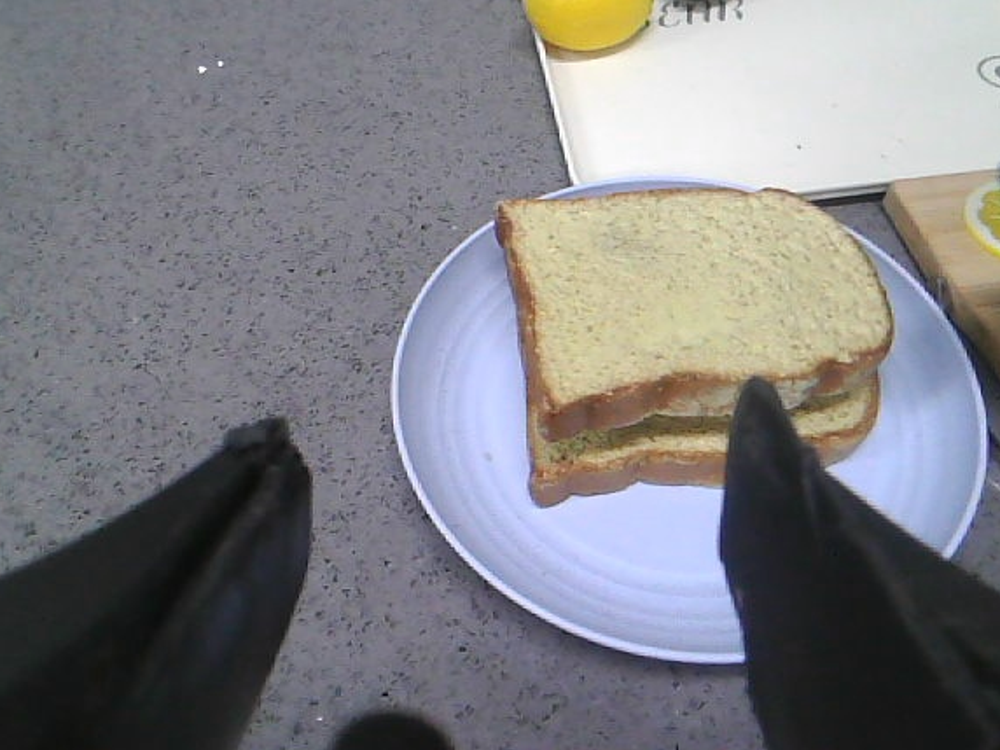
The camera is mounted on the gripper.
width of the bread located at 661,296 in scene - 14.4 cm
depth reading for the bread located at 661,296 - 31.9 cm
